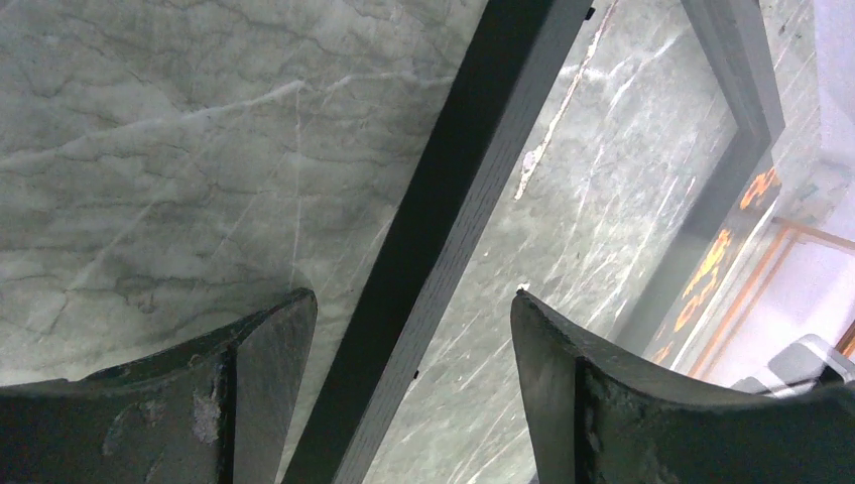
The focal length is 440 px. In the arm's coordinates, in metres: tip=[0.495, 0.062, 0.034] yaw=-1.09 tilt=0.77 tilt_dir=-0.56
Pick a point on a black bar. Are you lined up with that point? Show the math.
Black bar: at (526, 30)
Going straight down, the gripper lands at: (374, 269)
Error right in the picture ≈ 0.054 m
Error up in the picture ≈ 0.080 m
Picture right, in the arm's axes = (cos(yaw), sin(yaw)) = (cos(-1.09), sin(-1.09)) = (0.462, -0.887)
Picture up, in the arm's axes = (-sin(yaw), cos(yaw)) = (0.887, 0.462)
Move = error right × picture right + error up × picture up = 0.054 × (0.462, -0.887) + 0.080 × (0.887, 0.462) = (0.096, -0.011) m
New position = tip + move = (0.495, 0.062) + (0.096, -0.011) = (0.591, 0.051) m
Distance to move = √(0.096² + (-0.011)²) = 0.097 m
Lined up (within 0.02 m)? 0.097 ≥ 0.02, so no
